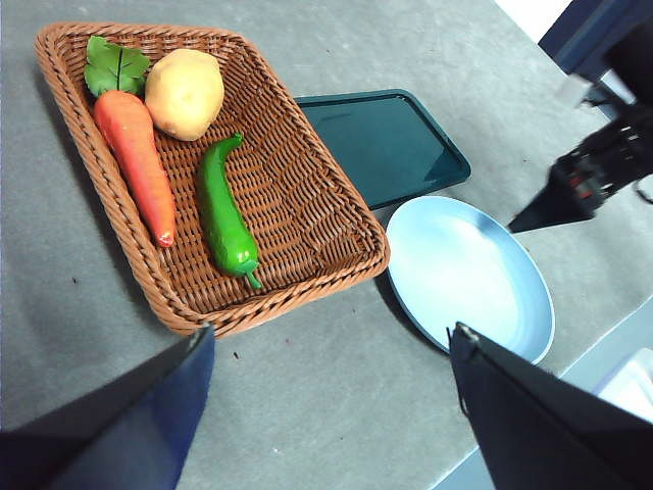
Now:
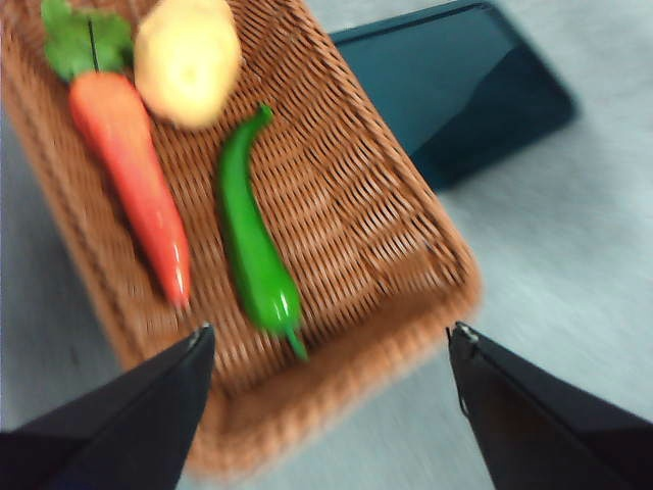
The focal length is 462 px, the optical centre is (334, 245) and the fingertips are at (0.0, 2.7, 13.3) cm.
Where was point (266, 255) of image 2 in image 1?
[234, 220]
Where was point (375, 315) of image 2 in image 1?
[313, 277]
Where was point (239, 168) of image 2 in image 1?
[217, 167]
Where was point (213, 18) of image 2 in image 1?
[207, 66]
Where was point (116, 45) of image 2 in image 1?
[134, 78]
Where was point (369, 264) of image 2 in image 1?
[310, 246]
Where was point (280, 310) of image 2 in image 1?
[241, 256]
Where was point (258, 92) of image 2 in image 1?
[232, 126]
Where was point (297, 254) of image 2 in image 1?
[256, 233]
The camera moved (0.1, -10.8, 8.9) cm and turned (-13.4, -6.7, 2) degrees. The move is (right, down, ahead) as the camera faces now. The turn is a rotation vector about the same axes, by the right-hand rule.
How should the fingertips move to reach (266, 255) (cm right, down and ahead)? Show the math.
In image 1: (234, 220)
Lens distortion: small
Without the rotation = (234, 220) rotated by (13.4, 6.7, -2) degrees = (284, 112)
Parallax in y = 112 - 255 = -143 px
Pixels from centre = 112 - 245 = -133 px
Depth = (focal length * move down - pixels from centre * move ahead) / parallax = (462 * (-10.8) - (-133) * 8.9) / (-143) = (-4989.6 - (-1183.7)) / (-143) = -3805.9 / (-143) = 26.6 cm
Right of the camera = (x - centre x) * depth / focal length = (266 - 334) * 26.6 / 462 = -3.9 cm
Down from the camera = (y - centre y) * depth / focal length = (255 - 245) * 26.6 / 462 = 0.6 cm
From the fingertips = (right, down, depth) - fingertips = (-3.9, 0.6, 26.6) - (0.0, 2.7, 13.3) = (-3.9, -2.1, 13.3) cm
Would the fingertips close on that exact spot? no
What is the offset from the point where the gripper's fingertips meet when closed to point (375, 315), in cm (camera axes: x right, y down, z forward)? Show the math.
In image 1: (313, 277)
Lens distortion: small
Without the rotation = (313, 277) rotated by (13.4, 6.7, -2) degrees = (367, 168)
Parallax in y = 168 - 315 = -147 px
Pixels from centre = 168 - 245 = -77 px
Depth = (focal length * move down - pixels from centre * move ahead) / parallax = (462 * (-10.8) - (-77) * 8.9) / (-147) = (-4989.6 - (-685.3)) / (-147) = -4304.3 / (-147) = 29.3 cm
Right of the camera = (x - centre x) * depth / focal length = (375 - 334) * 29.3 / 462 = 2.6 cm
Down from the camera = (y - centre y) * depth / focal length = (315 - 245) * 29.3 / 462 = 4.4 cm
From the fingertips = (right, down, depth) - fingertips = (2.6, 4.4, 29.3) - (0.0, 2.7, 13.3) = (2.6, 1.7, 16.0) cm
Would the fingertips close on that exact spot? no
